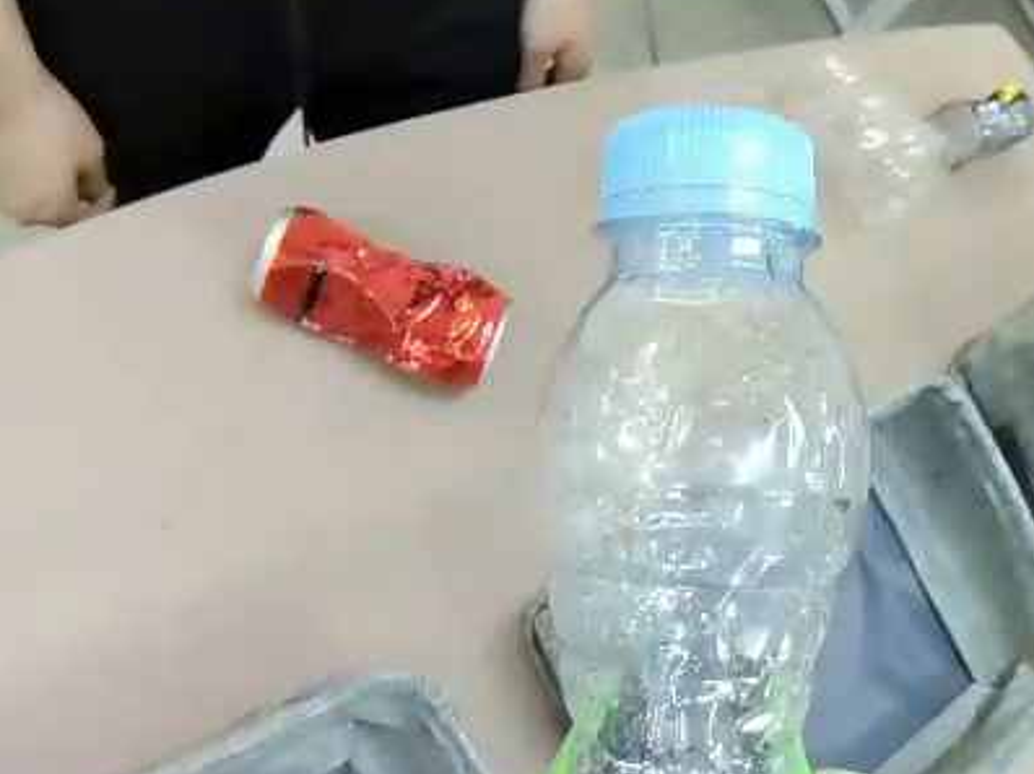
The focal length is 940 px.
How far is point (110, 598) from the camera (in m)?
0.388
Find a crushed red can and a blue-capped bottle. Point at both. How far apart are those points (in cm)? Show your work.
Crushed red can: at (429, 318), depth: about 44.9 cm
Blue-capped bottle: at (707, 414), depth: about 10.3 cm
Difference across the image: about 12.9 cm
Depth difference = 44.9 - 10.3 = 34.6 cm
Distance = sqrt(difference across the image^2 + depth difference^2) = sqrt(12.9^2 + 34.6^2) = 36.9 cm
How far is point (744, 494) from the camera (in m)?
0.102
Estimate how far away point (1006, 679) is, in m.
0.568
